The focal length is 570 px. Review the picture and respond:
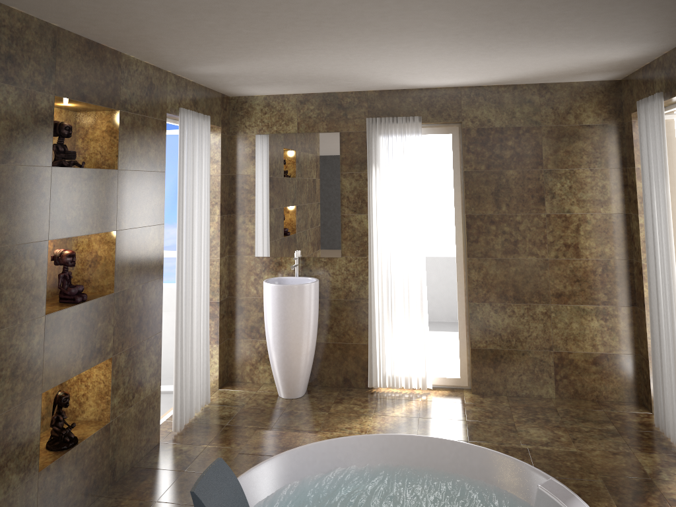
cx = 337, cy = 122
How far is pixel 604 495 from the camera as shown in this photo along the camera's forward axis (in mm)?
2842

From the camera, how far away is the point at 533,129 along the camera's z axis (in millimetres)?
4705

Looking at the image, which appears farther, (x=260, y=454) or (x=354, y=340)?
(x=354, y=340)

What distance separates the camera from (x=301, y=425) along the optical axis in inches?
158

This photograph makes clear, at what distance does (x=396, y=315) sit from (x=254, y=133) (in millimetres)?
1989

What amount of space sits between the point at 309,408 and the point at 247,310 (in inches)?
40.4

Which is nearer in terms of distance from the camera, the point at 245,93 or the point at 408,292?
the point at 408,292

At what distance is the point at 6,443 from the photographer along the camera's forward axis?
248 cm

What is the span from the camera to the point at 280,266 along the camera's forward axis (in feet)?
16.3

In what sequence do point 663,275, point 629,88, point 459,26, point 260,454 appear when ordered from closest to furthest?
point 459,26, point 260,454, point 663,275, point 629,88

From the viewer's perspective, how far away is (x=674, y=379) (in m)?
3.56

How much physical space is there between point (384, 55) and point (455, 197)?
1766mm

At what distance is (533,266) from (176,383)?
2841 mm

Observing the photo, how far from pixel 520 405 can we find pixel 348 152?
2.38 meters

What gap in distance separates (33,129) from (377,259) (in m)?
2.96

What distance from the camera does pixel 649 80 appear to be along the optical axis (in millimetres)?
3978

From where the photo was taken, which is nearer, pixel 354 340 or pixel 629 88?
pixel 629 88

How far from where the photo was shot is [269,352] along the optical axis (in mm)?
4580

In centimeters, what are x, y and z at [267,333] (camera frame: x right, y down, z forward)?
(-57, 169, 458)

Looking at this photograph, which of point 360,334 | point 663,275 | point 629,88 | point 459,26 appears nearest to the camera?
point 459,26

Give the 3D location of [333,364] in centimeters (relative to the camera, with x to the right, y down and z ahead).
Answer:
(-4, 204, 480)

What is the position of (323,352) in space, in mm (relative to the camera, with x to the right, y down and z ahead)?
(-126, 1950, 4826)

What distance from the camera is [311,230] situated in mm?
4945
